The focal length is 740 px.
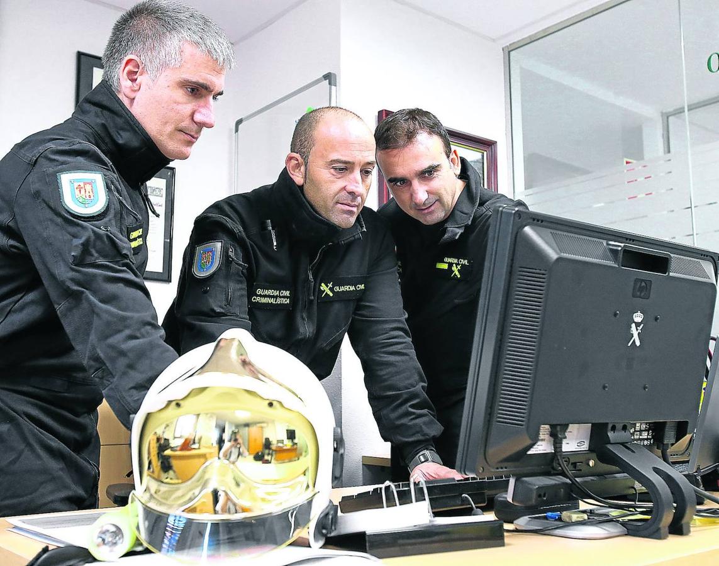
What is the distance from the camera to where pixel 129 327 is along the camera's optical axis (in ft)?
3.44

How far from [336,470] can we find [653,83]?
101 inches

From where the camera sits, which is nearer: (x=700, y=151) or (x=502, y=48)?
(x=700, y=151)

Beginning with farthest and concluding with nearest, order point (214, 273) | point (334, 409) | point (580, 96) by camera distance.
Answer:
point (580, 96) > point (334, 409) > point (214, 273)

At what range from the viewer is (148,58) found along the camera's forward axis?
4.61ft

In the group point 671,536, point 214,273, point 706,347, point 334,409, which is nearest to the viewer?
point 671,536

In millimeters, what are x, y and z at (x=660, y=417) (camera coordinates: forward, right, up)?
(1077, 439, -196)

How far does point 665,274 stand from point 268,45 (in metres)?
2.36

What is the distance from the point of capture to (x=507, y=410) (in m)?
0.92

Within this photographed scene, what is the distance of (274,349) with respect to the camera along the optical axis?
2.65ft

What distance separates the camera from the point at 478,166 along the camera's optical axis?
10.2 feet

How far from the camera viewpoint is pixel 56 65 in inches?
108

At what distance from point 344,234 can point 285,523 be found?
1.16 meters

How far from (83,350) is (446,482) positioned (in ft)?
1.84

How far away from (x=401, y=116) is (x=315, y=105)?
2.75 feet

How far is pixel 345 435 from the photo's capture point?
252 cm

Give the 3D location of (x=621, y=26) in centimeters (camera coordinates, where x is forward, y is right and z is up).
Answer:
(298, 105, 103)

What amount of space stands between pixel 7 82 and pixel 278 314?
5.15ft

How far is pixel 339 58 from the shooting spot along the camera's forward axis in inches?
106

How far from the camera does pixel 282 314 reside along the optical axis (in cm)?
181

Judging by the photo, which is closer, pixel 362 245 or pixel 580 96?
pixel 362 245

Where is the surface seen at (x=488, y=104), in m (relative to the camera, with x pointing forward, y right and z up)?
(3.21, 0.56, 0.78)

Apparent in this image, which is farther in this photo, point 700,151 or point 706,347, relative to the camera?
point 700,151
